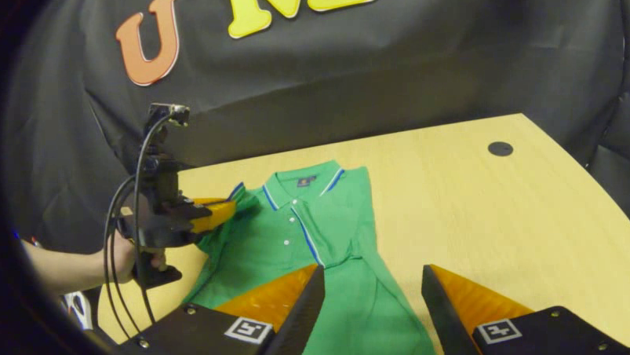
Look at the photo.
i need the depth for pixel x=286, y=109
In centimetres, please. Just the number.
59.5
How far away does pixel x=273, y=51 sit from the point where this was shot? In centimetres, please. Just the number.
49.7
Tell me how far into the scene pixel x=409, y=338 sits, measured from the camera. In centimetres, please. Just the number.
21.5
